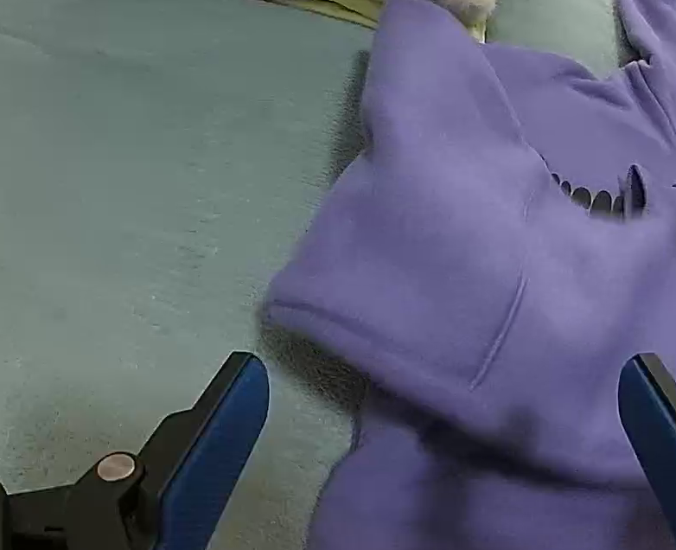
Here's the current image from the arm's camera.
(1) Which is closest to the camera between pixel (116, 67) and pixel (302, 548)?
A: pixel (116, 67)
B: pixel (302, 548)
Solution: B
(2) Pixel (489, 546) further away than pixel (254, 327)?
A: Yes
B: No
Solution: B
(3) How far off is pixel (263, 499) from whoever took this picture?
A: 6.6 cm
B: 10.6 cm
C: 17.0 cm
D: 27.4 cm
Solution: C
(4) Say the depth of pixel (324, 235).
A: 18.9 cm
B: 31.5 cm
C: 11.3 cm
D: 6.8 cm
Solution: A
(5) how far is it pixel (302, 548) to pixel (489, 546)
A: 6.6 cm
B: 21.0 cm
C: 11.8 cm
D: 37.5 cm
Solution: A
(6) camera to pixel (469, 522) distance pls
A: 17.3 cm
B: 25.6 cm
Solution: A
